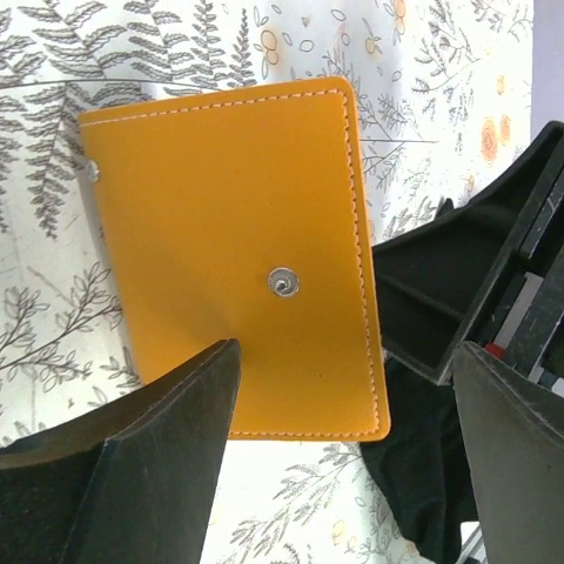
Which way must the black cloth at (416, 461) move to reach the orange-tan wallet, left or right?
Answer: left
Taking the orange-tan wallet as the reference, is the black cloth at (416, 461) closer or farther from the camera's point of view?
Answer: farther
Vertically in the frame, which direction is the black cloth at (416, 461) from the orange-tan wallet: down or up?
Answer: down
